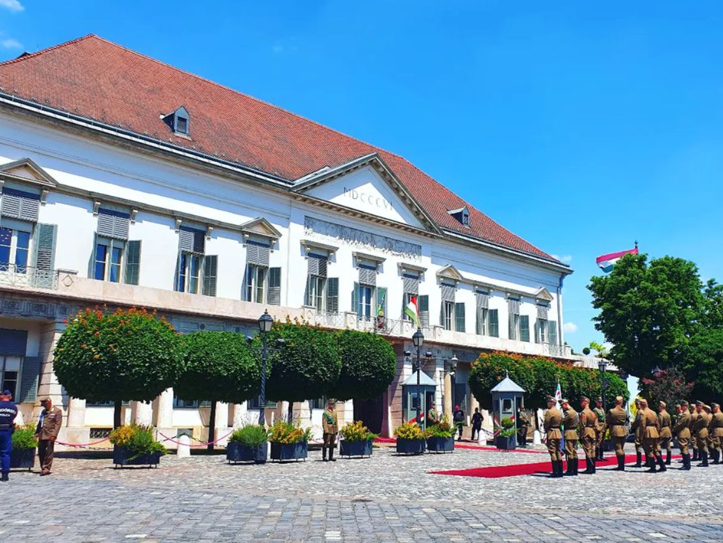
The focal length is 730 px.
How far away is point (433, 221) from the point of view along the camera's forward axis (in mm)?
39408

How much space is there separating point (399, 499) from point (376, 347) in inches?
640

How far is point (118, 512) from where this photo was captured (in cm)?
987

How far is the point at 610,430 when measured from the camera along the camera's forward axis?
18471 mm

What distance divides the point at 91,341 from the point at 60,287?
5208 mm

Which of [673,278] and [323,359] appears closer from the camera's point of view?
[323,359]

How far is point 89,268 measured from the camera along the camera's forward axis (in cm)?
2615

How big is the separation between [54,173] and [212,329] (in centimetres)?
814

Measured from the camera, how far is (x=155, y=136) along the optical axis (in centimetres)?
2878

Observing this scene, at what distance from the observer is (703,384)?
115 ft

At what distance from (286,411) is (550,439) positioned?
17.4 meters

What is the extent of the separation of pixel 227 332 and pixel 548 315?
29.7 m

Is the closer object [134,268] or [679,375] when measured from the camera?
[134,268]

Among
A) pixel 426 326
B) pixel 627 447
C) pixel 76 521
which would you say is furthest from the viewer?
pixel 426 326

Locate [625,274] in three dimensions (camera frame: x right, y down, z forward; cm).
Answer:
(1598, 20, 4454)

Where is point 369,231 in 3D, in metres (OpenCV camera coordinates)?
(0.43, -1.99, 36.94)

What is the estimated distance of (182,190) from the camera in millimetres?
29325

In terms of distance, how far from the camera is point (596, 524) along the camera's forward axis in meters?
9.12

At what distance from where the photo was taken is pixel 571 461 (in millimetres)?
16674

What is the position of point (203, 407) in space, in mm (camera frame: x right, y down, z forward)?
(-6161, 5300, 28685)

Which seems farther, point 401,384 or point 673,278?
point 673,278

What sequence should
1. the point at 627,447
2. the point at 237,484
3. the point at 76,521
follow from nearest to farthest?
the point at 76,521 < the point at 237,484 < the point at 627,447

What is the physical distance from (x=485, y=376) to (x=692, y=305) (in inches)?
734
